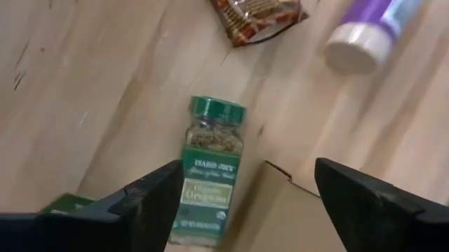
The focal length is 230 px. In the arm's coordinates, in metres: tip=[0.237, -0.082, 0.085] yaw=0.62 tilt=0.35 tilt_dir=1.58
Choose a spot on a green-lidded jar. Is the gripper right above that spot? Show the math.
Green-lidded jar: pixel (210, 168)
Where the gripper would land: (224, 149)
Gap right in the image ≈ -0.011 m
Gap up in the image ≈ -0.013 m
Image right, in the arm's axes = (cos(yaw), sin(yaw)) = (cos(0.62), sin(0.62)) = (0.814, 0.581)
Image up, in the arm's axes = (-sin(yaw), cos(yaw)) = (-0.581, 0.814)
Move = gap right × image right + gap up × image up = -0.011 × (0.814, 0.581) + (-0.013) × (-0.581, 0.814) = (-0.001, -0.017) m
Goal = tip + move = (0.237, -0.082) + (-0.001, -0.017) = (0.236, -0.099) m
Length of the move = √((-0.001)² + (-0.017)²) = 0.017 m
Lined up (within 0.02 m)? 0.017 < 0.02, so yes
